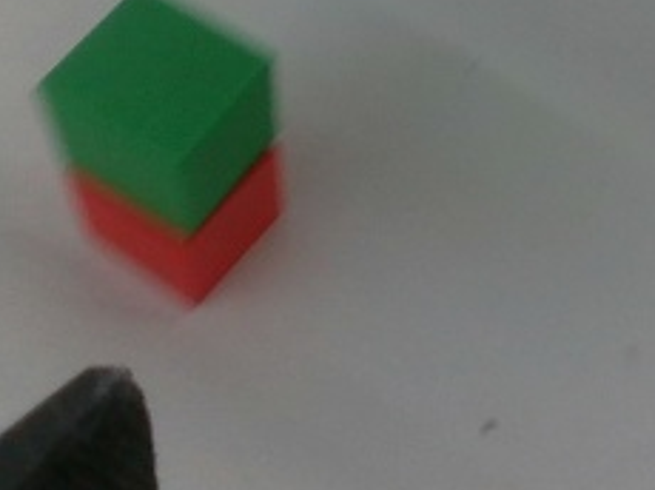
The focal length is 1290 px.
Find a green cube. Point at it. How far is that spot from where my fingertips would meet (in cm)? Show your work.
Where the fingertips would meet: at (550, 454), depth ≈ 11.9 cm
Green cube: at (158, 95), depth ≈ 38.8 cm
Ahead = object depth - fingertip depth = 38.8 - 11.9 = 26.9 cm
Right of the fingertips ≈ -10.3 cm
Down from the fingertips ≈ -3.6 cm
Straight-line distance = sqrt(ahead^2 + right^2 + down^2) = sqrt(26.9^2 + (-10.3)^2 + (-3.6)^2) = 29.0 cm
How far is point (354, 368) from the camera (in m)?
0.471
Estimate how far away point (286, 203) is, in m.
0.502
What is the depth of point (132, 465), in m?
0.109
